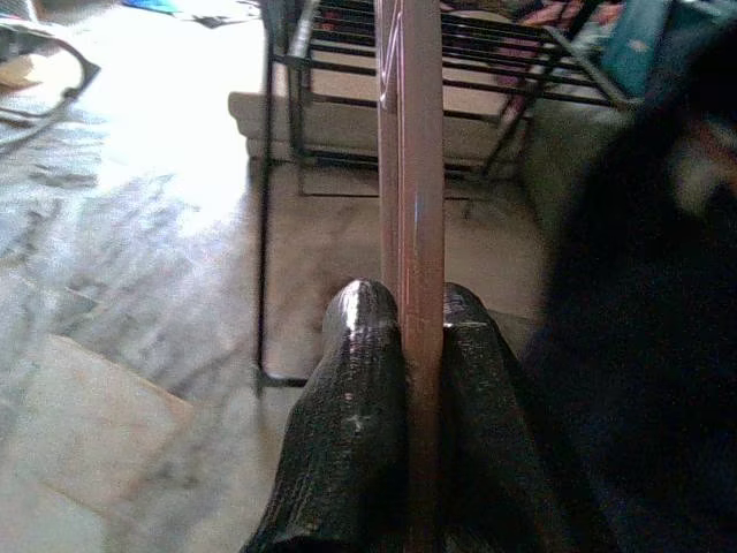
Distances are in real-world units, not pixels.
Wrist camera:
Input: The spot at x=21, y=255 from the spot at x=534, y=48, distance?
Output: 1190 mm
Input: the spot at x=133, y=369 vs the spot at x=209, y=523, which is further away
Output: the spot at x=133, y=369
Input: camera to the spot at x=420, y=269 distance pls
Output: 69 mm
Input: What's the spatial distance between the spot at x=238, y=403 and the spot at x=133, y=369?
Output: 209 mm
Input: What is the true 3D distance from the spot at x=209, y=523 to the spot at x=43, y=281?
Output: 626 mm
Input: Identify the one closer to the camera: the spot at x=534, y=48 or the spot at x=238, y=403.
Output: the spot at x=238, y=403
